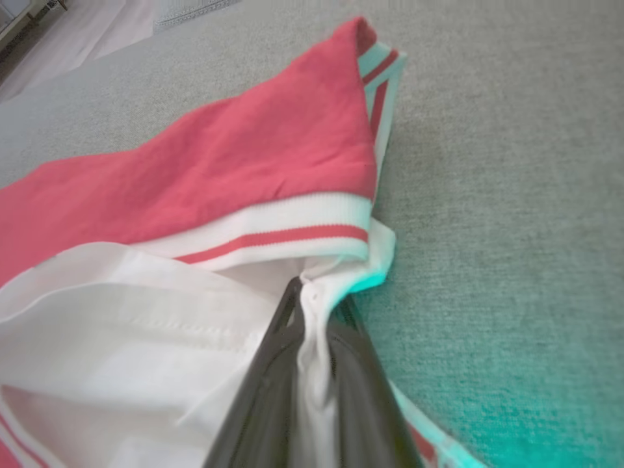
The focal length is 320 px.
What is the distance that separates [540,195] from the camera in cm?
10.0

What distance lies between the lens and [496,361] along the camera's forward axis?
0.082 meters

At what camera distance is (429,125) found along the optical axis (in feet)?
0.415

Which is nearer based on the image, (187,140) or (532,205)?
(532,205)

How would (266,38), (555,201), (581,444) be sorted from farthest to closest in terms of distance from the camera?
(266,38)
(555,201)
(581,444)

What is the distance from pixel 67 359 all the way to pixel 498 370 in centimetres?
13.1

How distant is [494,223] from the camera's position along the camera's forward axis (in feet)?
0.327

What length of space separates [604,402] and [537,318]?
0.078 feet

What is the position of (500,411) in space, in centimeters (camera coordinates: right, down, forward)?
(4.7, 4.4, 7.6)

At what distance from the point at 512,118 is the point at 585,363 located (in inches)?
3.34

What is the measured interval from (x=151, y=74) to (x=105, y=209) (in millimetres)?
149

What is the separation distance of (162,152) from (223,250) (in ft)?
0.171

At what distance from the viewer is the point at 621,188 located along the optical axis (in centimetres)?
9.4

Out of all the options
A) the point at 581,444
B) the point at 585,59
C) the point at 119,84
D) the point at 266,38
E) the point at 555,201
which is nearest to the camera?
the point at 581,444

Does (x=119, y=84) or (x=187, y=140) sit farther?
(x=119, y=84)

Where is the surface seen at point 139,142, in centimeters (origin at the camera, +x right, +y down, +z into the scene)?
(-9.5, -5.1, 18.1)

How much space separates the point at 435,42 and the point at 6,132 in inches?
13.60

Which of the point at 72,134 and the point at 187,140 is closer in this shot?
the point at 187,140

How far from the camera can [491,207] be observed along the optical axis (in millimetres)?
103

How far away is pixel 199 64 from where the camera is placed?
0.213m

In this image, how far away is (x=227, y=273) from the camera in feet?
0.337

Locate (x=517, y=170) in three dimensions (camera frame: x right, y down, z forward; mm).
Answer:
(68, -21, 106)

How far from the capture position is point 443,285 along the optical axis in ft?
0.311
